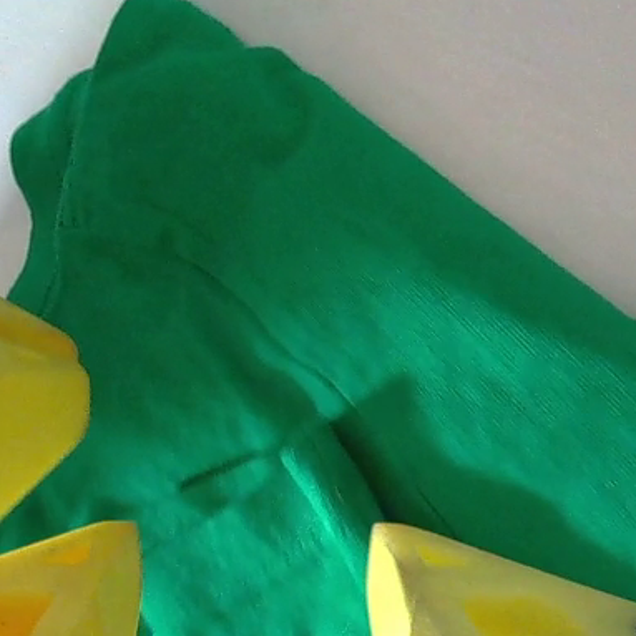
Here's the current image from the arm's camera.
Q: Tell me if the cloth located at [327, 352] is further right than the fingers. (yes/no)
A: yes
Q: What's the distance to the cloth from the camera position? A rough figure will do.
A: I'd say 6in.
